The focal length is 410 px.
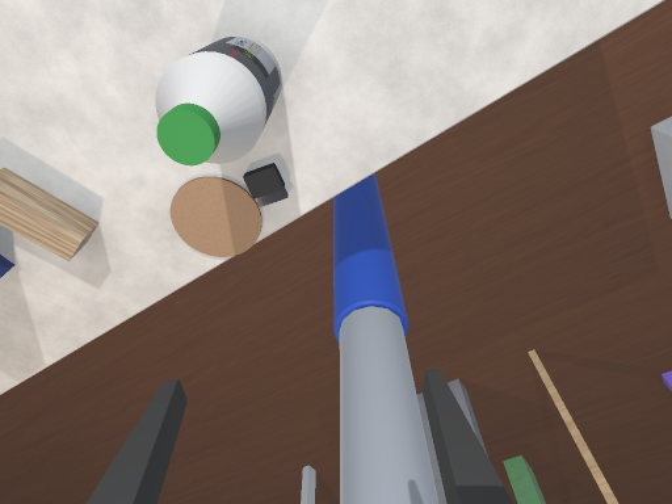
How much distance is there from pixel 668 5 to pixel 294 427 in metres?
2.254

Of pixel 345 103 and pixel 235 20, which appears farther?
pixel 345 103

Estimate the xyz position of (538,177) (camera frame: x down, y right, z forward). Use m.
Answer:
(-0.256, 0.701, 1.409)

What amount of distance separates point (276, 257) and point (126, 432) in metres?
1.456

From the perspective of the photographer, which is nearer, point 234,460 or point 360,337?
point 360,337

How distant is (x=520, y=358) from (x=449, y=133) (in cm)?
117.3

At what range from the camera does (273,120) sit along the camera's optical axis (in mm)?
371

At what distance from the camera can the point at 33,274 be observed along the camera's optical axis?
46.5 centimetres

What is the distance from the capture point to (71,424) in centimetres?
217.0

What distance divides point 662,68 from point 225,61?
149.3 cm

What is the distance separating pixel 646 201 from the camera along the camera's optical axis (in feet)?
4.794

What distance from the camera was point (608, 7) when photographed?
0.324 m

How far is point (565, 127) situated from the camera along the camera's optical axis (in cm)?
131.4

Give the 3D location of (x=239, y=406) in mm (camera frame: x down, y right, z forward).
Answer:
(791, -495, 2092)

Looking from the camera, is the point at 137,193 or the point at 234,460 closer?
the point at 137,193

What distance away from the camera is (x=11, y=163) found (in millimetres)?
392

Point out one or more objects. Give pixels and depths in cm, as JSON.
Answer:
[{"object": "coaster", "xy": [215, 217], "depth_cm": 42.1}, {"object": "block", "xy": [42, 217], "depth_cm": 38.6}, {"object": "plug", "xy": [265, 184], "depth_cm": 39.2}, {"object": "bottle", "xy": [217, 101], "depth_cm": 22.9}]

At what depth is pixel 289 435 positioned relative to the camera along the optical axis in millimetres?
2234
